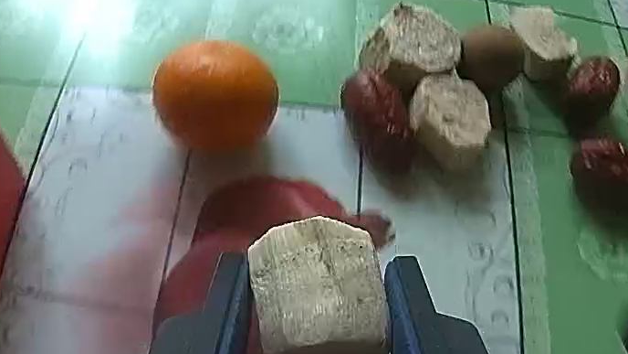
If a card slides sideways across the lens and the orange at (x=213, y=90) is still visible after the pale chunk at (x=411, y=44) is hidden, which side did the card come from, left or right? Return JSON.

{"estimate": "right"}

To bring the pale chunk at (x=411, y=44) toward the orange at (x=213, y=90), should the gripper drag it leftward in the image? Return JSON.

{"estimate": "yes"}

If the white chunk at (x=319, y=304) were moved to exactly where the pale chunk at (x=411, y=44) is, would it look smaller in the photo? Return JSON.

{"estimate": "yes"}

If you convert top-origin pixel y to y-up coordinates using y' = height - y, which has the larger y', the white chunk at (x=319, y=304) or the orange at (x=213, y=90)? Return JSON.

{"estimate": "the orange"}

